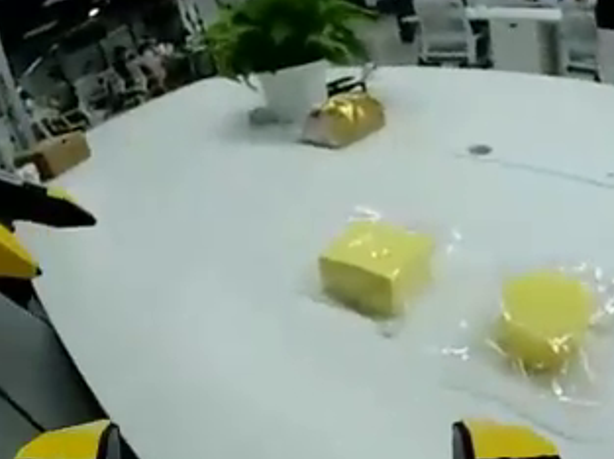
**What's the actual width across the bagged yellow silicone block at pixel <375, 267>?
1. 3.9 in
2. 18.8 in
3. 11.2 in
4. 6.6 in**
1.

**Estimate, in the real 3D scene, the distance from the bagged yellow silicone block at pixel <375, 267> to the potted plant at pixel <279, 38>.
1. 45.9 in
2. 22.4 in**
2.

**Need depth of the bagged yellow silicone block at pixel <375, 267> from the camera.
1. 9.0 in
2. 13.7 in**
2.

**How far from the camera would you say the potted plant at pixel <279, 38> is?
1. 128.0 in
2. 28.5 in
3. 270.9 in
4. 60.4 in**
2.

